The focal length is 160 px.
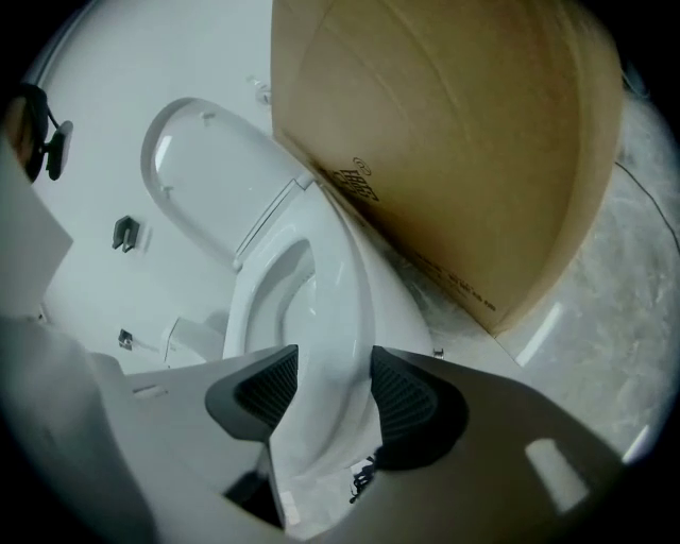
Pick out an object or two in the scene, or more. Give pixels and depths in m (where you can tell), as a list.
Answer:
- seat (341, 277)
- lid (202, 180): 0.348 m

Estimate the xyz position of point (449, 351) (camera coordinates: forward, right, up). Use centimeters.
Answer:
(37.7, 32.2, -23.0)

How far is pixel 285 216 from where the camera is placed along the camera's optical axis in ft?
1.274

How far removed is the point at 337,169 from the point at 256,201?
26.3 cm

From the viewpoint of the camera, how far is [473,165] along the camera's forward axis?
0.077 meters

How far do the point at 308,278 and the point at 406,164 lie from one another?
0.364m

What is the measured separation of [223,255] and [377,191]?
19.42 inches

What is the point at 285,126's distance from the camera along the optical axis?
0.876 feet

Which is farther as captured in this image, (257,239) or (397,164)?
(257,239)

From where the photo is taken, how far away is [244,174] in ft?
1.210

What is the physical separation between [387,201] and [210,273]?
3.135 ft

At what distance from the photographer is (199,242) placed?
408mm

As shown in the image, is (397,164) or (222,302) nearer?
(397,164)

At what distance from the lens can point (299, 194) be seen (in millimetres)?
384

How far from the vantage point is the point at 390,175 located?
17.3cm

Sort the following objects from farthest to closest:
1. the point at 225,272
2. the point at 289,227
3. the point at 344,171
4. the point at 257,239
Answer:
1. the point at 225,272
2. the point at 257,239
3. the point at 289,227
4. the point at 344,171

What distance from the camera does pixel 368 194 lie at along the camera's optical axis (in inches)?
11.19

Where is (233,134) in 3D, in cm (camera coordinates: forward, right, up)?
(30.3, -27.4, 36.1)
